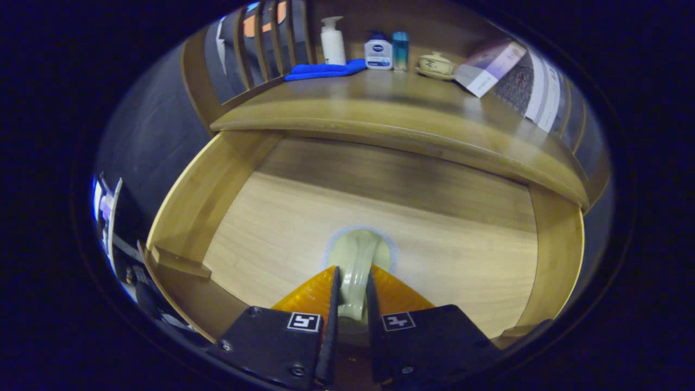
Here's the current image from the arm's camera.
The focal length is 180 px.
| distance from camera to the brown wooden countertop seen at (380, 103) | 14.4cm. |
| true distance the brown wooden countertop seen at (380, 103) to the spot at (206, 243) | 30.2cm. |
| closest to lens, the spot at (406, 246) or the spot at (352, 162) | The spot at (406, 246). |
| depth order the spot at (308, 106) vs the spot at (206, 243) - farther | The spot at (206, 243). |
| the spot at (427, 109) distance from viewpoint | 13.7cm. |
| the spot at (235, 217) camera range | 22.0cm. |
